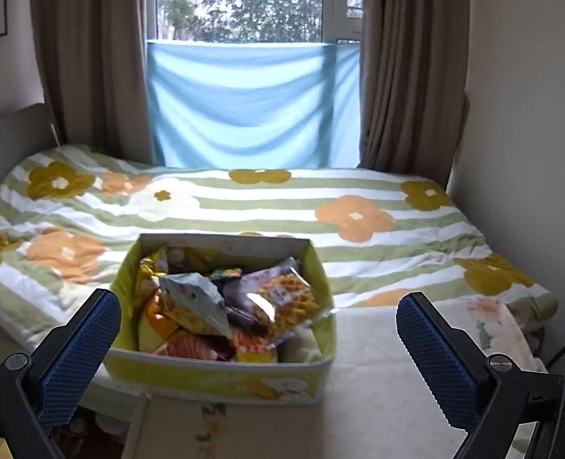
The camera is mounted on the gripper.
Q1. From where this photo was taken, how far away is the spot at (264, 311)? Give it in centimetres. No need to be exact. Just the number.
A1. 44

Q2. Would you say the blue cloth at (254, 102) lies more than 240 centimeters from where the camera is?
A2. no

Q3. I'm wondering how far the blue cloth at (254, 102) is from the striped flower quilt at (260, 204). Give it in centimetres. No need to be exact. Just the number.
A3. 64

Q4. distance from camera to the grey-blue bag at (196, 299)? Give it in centimetres. No need to be exact. Just the number.
A4. 40

Q5. Say which is more distant from the camera: the yellow-green cardboard box at (206, 377) or the striped flower quilt at (260, 204).
A5. striped flower quilt

